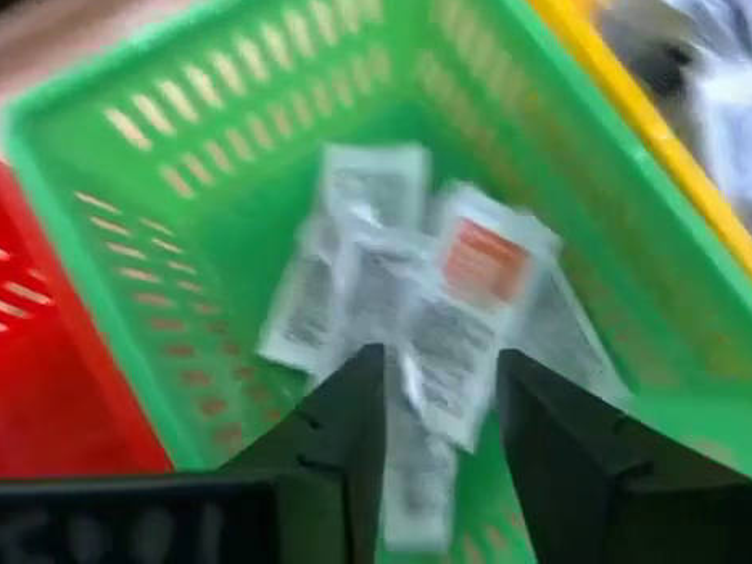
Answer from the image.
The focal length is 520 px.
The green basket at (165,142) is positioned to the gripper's left.
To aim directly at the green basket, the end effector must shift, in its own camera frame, up.
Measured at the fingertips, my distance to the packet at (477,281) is 3.4 centimeters.
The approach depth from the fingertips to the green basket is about 4.3 centimeters.
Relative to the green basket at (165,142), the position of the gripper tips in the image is lower.
